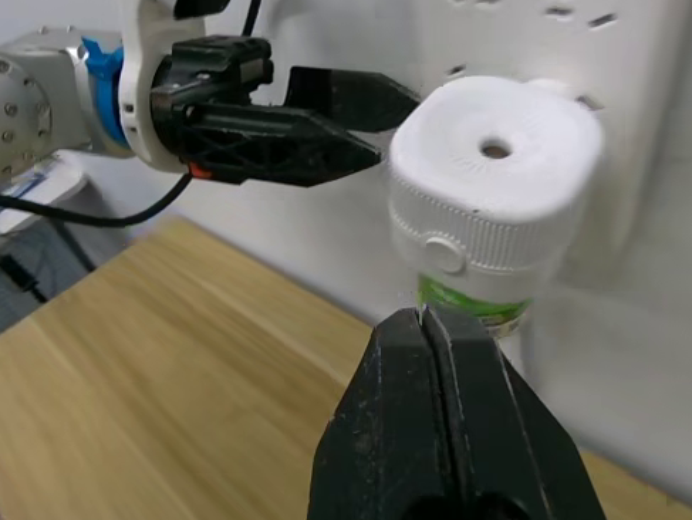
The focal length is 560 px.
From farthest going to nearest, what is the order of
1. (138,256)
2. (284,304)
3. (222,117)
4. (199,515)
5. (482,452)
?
(138,256)
(284,304)
(199,515)
(222,117)
(482,452)

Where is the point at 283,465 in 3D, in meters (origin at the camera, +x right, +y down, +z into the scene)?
(-0.044, 0.145, 0.393)

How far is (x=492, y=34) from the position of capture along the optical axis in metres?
0.188

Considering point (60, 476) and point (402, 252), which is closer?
point (402, 252)

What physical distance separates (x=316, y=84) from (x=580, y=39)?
0.140 metres

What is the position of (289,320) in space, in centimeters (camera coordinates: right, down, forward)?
(-5.0, 5.4, 50.0)

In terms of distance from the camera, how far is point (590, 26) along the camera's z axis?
0.529 feet

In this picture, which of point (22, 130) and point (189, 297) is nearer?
point (22, 130)

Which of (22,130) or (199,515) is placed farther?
(199,515)

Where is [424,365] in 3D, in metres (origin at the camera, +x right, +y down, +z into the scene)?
(0.010, 0.014, 0.073)

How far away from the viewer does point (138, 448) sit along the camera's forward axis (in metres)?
0.438

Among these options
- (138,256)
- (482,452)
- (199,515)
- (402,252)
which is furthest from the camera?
(138,256)

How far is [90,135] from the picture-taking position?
0.274 metres

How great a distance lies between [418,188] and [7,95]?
0.200 metres

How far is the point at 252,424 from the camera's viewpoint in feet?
1.400

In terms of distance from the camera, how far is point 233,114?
226 millimetres

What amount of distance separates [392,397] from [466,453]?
11 mm

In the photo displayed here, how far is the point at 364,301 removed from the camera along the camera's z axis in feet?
1.515

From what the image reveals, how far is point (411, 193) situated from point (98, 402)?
428 mm

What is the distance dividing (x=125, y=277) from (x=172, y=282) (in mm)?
70

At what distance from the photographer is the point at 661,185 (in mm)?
206

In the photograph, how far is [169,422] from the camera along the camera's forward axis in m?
0.448

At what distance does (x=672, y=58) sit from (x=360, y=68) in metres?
0.161
